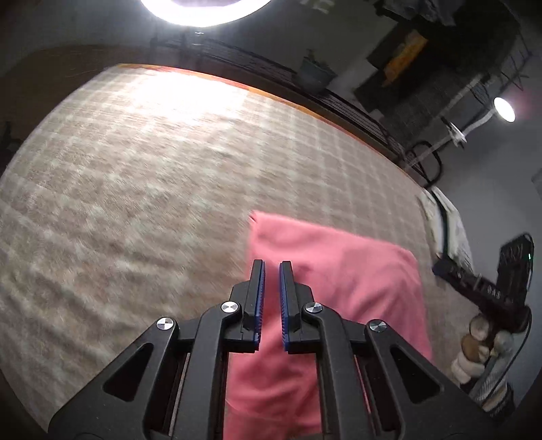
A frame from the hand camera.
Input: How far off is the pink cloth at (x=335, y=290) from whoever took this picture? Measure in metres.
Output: The depth is 0.168 metres.
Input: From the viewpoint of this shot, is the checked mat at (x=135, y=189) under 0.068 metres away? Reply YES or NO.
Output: NO
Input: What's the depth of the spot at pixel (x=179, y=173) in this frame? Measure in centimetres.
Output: It's 18.8 centimetres away.
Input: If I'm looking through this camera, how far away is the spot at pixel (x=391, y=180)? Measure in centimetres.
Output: Roughly 40.7 centimetres.
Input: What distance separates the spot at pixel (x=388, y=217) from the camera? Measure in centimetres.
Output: It's roughly 32.6 centimetres from the lens.
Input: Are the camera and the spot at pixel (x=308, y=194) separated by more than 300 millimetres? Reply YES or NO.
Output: NO
